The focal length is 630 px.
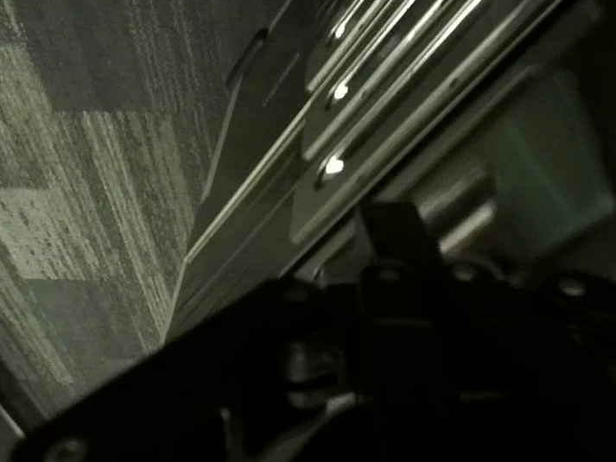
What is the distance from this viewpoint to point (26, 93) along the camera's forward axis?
3.943 feet

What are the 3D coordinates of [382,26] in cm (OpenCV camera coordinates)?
(4.0, -11.1, 34.3)

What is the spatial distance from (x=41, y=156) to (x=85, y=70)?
0.834 ft

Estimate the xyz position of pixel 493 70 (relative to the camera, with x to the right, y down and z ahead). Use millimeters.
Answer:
(68, -59, 232)

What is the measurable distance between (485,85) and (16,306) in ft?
5.516

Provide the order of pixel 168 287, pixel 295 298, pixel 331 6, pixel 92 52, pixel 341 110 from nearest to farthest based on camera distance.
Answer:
pixel 295 298, pixel 341 110, pixel 331 6, pixel 92 52, pixel 168 287

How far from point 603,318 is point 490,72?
0.462ft

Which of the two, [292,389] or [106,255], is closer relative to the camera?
[292,389]

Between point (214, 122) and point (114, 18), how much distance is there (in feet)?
0.811

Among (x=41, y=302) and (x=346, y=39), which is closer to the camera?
(x=346, y=39)

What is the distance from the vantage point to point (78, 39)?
3.643 feet

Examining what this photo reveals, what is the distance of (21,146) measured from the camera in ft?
4.246

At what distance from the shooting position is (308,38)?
0.488 m

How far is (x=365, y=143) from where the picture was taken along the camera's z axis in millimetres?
288

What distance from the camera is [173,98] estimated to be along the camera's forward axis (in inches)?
46.01

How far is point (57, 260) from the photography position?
1524 mm

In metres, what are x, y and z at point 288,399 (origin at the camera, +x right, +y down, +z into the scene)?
(-0.004, 0.033, 0.123)

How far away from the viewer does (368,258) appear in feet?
0.474

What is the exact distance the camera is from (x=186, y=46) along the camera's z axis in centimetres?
109.1

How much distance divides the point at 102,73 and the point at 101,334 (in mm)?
819

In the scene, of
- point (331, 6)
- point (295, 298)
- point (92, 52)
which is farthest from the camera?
point (92, 52)

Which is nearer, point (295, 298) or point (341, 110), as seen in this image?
point (295, 298)

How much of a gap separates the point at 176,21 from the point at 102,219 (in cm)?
53.5
